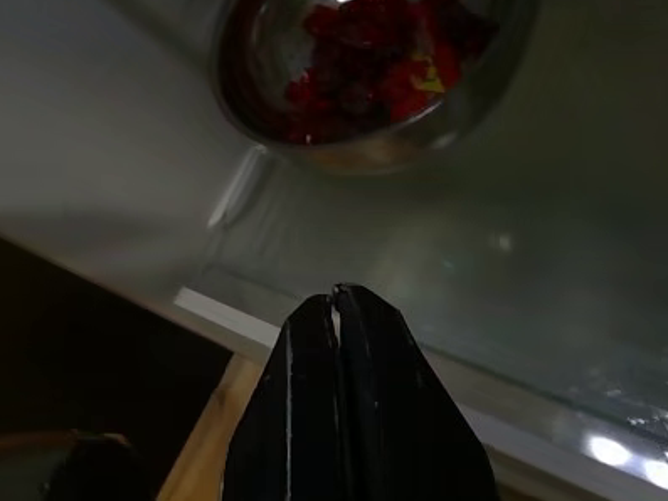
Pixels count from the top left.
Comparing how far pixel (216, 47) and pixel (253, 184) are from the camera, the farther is pixel (253, 184).
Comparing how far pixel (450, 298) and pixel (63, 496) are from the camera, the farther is pixel (63, 496).
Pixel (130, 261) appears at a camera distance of 402 mm.
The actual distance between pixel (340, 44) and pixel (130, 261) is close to 178 mm.
